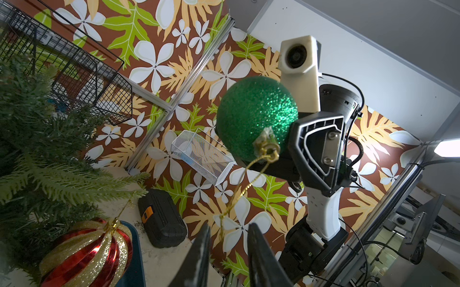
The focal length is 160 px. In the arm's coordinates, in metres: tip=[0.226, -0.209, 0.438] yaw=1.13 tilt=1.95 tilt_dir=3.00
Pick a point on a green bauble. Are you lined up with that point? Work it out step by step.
Green bauble: pixel (257, 104)
Where the gripper would land, going straight down: (229, 232)
Error right in the image ≈ -0.030 m (measured parallel to the ground, though from here the point appears right of the landing spot)
Error up in the image ≈ -0.001 m
Image right, in the arm's axes = (cos(yaw), sin(yaw)) = (cos(1.13), sin(1.13)) = (0.427, 0.904)
Image up, in the arm's axes = (-sin(yaw), cos(yaw)) = (-0.904, 0.427)
Move = error right * image right + error up * image up = -0.030 * (0.427, 0.904) + (-0.001) * (-0.904, 0.427) = (-0.012, -0.028) m
Target = tip + move = (0.226, -0.209) + (-0.012, -0.028) = (0.214, -0.237) m
Distance to move = sqrt((-0.012)^2 + (-0.028)^2) = 0.030 m
Lined up (within 0.02 m)? 0.030 >= 0.02, so no
